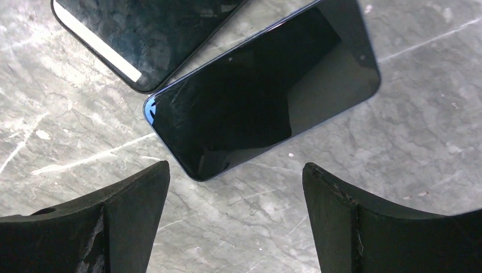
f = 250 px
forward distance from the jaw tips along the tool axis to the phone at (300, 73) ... 5.1 centimeters.
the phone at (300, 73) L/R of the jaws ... Right.
